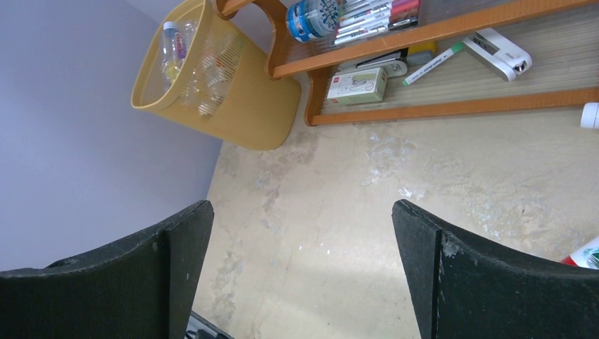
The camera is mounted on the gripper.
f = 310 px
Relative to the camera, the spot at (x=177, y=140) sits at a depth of 88.3cm.
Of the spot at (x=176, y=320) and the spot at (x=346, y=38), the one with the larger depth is the spot at (x=346, y=38).
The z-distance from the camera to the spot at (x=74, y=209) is 70.3cm.
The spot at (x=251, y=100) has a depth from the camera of 64.6cm.
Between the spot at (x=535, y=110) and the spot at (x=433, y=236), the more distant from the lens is the spot at (x=535, y=110).
